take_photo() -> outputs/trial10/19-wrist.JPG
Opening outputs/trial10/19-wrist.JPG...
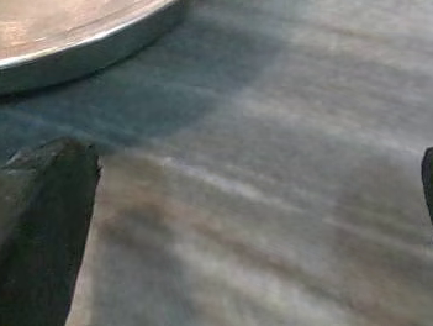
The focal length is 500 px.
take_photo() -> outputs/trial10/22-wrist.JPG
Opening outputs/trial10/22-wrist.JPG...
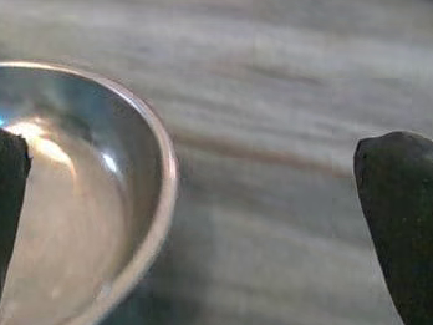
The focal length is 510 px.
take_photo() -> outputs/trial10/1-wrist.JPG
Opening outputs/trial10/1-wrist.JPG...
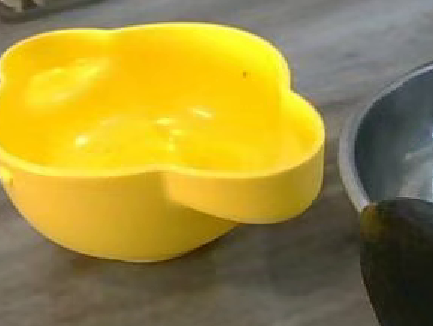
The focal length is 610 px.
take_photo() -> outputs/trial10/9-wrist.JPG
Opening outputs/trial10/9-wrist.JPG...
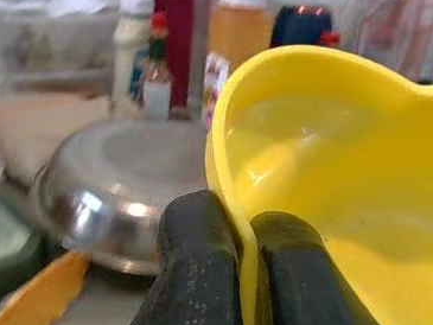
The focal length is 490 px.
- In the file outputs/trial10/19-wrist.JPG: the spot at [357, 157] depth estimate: 5 in.
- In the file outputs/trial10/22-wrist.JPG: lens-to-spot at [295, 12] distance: 14 in.
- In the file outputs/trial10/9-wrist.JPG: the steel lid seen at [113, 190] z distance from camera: 12 in.
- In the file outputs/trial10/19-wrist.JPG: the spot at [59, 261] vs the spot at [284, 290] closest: The spot at [59, 261].
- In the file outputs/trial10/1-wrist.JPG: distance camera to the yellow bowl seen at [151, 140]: 10 in.
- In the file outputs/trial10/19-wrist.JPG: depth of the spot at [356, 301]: 4 in.
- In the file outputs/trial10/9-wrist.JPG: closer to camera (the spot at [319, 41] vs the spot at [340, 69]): The spot at [340, 69].
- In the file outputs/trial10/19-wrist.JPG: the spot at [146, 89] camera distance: 6 in.
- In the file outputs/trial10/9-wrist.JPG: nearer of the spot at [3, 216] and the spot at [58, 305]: The spot at [58, 305].
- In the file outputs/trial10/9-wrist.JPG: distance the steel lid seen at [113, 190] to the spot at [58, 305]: 3 in.
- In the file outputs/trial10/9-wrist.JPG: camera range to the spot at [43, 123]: 16 in.
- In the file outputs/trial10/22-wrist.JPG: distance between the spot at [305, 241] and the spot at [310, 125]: 3 in.
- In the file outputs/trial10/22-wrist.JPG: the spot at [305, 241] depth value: 8 in.
